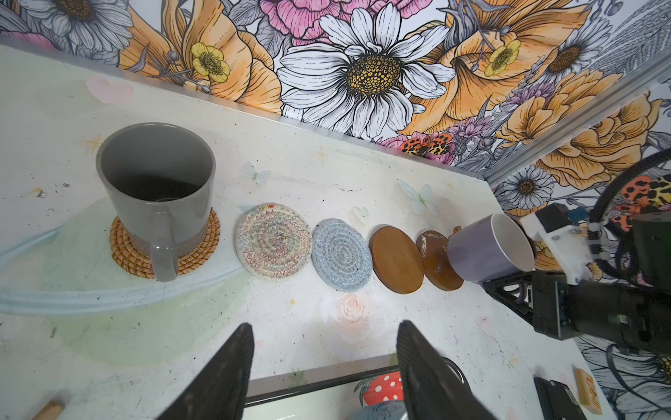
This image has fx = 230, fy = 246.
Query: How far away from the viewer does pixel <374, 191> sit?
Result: 48.2 cm
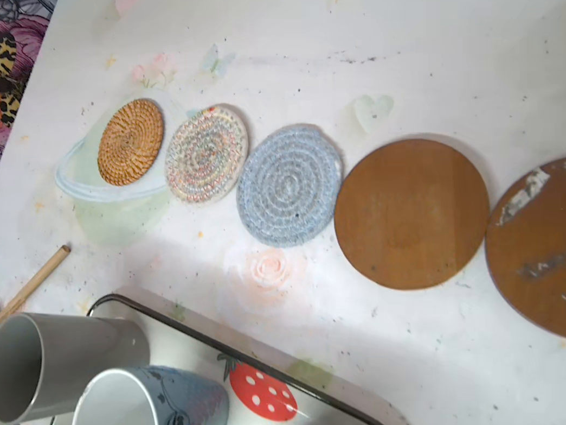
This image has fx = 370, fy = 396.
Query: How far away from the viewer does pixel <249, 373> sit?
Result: 30.4 cm
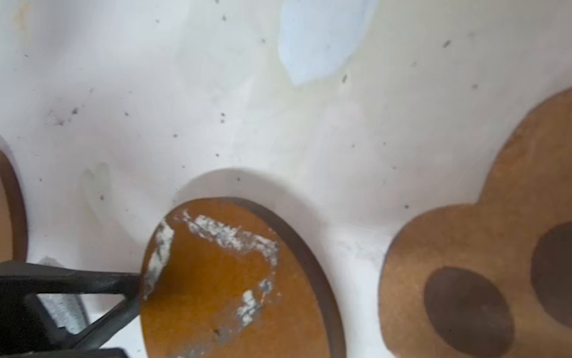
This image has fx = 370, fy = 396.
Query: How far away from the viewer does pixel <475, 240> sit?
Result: 9.8 cm
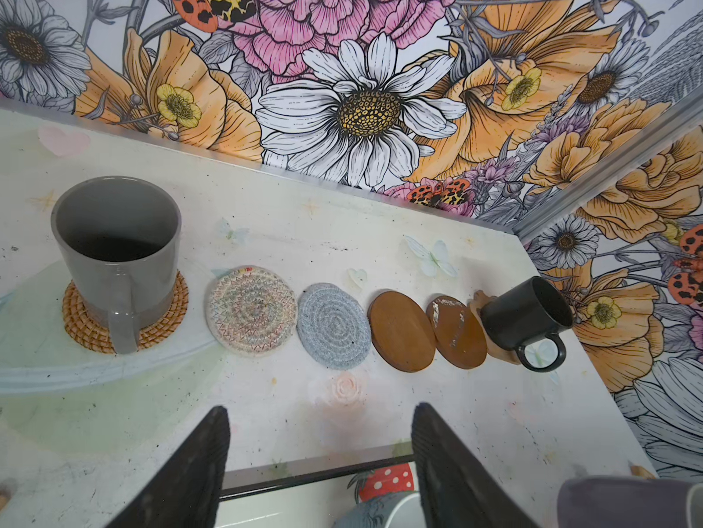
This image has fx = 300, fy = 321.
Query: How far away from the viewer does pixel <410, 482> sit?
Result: 33.4 cm
